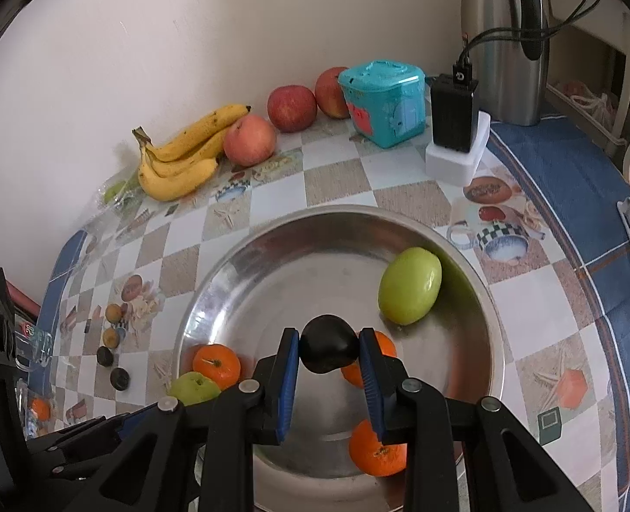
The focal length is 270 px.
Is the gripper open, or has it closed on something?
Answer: It's closed on a dark, rounded object held between its two fingertips.
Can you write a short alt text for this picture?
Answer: A robot gripper holds a dark, rounded object above a metal bowl of fruit on a table with more fruit around it.
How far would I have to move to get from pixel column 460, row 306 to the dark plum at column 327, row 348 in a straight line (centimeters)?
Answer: approx. 9.9 cm
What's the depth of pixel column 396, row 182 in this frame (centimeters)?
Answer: approx. 25.0 cm
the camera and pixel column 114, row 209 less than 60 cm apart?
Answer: yes
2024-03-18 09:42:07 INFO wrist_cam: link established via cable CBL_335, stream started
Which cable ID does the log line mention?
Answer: CBL_335
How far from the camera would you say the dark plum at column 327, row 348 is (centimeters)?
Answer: approx. 10.8 cm
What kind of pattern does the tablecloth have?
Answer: Checkered squares with printed pictures and a blue border
